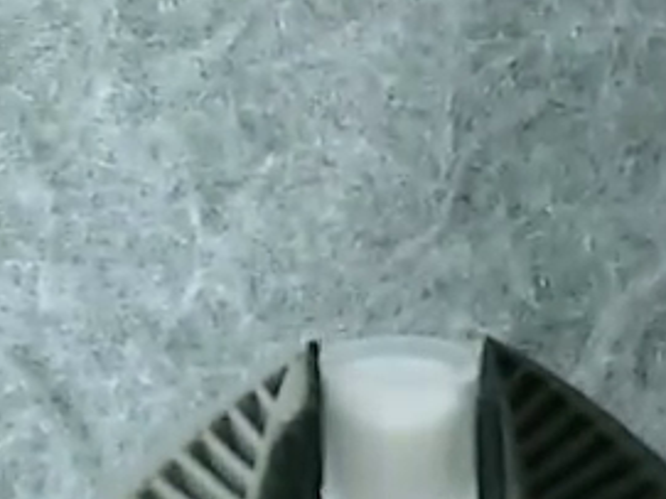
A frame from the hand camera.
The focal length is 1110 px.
Can you tell how far the point at [38, 1] is from the camera?
0.221 m

Need depth of the point at [303, 156] from the camera.
0.210 m

Please report the distance between the lens and the point at [519, 276].
0.203 m

Can you tell how far the point at [23, 43] is from the camera?
0.221 m

What's the camera's distance to the point at [477, 244]?
0.204 m

